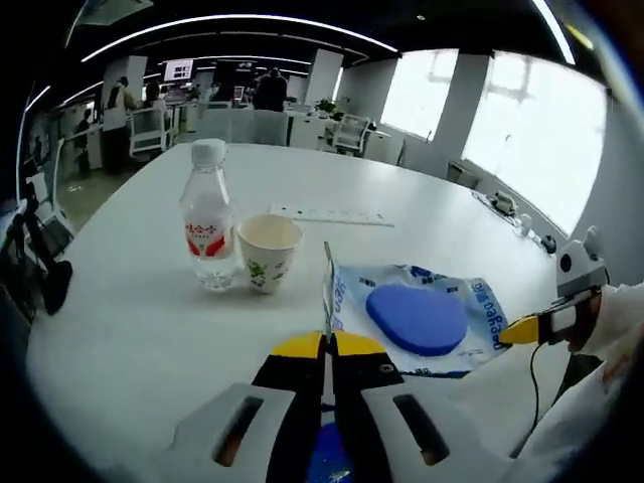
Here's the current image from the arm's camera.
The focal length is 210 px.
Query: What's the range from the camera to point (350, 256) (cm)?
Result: 35.8
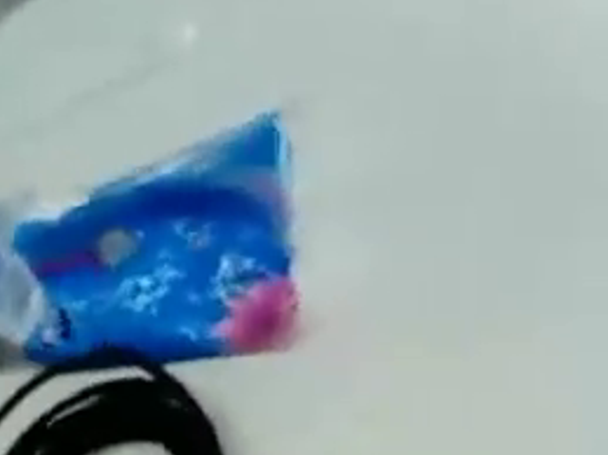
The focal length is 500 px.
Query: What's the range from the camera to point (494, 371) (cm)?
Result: 13.2
